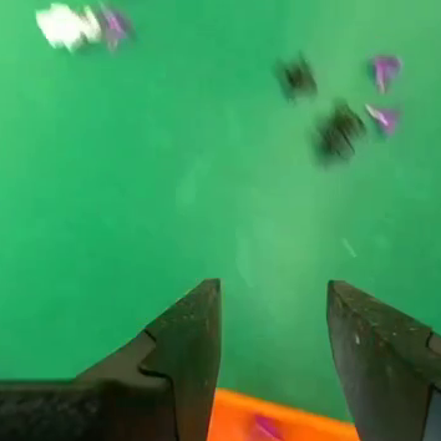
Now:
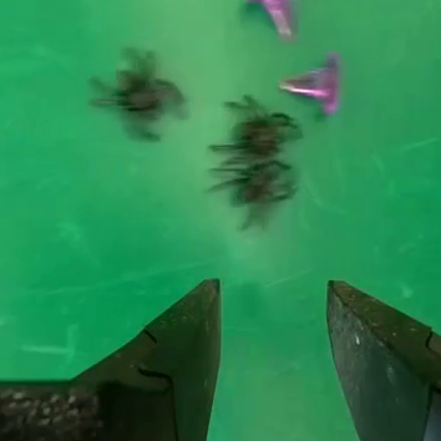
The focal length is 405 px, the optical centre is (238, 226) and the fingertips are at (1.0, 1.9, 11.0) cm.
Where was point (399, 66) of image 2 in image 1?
[435, 130]
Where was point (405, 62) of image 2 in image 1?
[439, 130]
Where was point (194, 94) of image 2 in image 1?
[321, 90]
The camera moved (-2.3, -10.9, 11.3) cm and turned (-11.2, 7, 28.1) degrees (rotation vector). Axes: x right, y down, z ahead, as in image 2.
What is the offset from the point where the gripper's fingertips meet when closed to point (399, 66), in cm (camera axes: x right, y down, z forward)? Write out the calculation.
Match in image 1: (435, 130)
Lens distortion: small
With the camera's turn undone = (435, 130) rotated by (11.2, -7, -28.1) degrees = (304, -26)
Disparity in x = 304 − 399 = -95 px
Pixels from centre = 304 − 238 = 66 px
Depth = (focal length × move right − pixels from centre × move ahead) / disparity = (405 × (-2.3) − 66 × 11.3) / (-95) = (-931.5 − 745.8) / (-95) = -1677.3 / (-95) = 17.7 cm
Right of the camera = (x − centre x) × depth / focal length = (399 − 238) × 17.7 / 405 = 7.0 cm
Down from the camera = (y − centre y) × depth / focal length = (66 − 226) × 17.7 / 405 = -7.0 cm
Offset = (right, down, depth) − fingertips = (7.0, -7.0, 17.7) − (1.0, 1.9, 11.0) = (6.0, -8.9, 6.7) cm
Would closing now pinch that exact spot? no
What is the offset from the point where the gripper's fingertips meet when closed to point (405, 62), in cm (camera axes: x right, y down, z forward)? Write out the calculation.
Match in image 1: (439, 130)
Lens distortion: small
With the camera's turn undone = (439, 130) rotated by (11.2, -7, -28.1) degrees = (307, -27)
Disparity in x = 307 − 405 = -98 px
Pixels from centre = 307 − 238 = 69 px
Depth = (focal length × move right − pixels from centre × move ahead) / disparity = (405 × (-2.3) − 69 × 11.3) / (-98) = (-931.5 − 779.7) / (-98) = -1711.2 / (-98) = 17.5 cm
Right of the camera = (x − centre x) × depth / focal length = (405 − 238) × 17.5 / 405 = 7.2 cm
Down from the camera = (y − centre y) × depth / focal length = (62 − 226) × 17.5 / 405 = -7.1 cm
Offset = (right, down, depth) − fingertips = (7.2, -7.1, 17.5) − (1.0, 1.9, 11.0) = (6.2, -9.0, 6.5) cm
Would closing now pinch that exact spot? no
